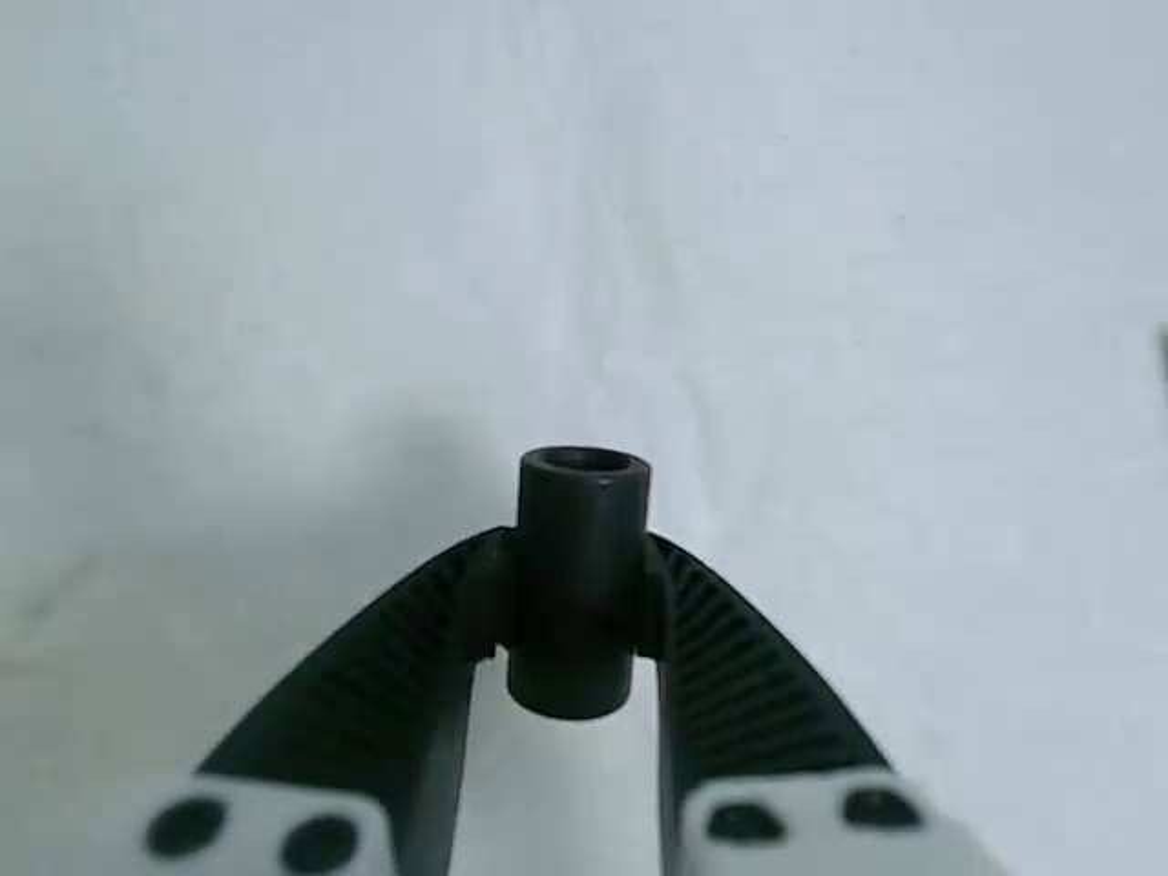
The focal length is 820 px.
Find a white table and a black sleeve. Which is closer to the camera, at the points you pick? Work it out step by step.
White table: pixel (823, 274), depth: about 18.2 cm
Black sleeve: pixel (581, 573), depth: about 12.4 cm
Depths: 12.4 < 18.2
Closer: black sleeve
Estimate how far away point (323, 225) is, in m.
0.184
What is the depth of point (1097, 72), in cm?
18.7
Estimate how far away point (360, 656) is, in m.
0.103
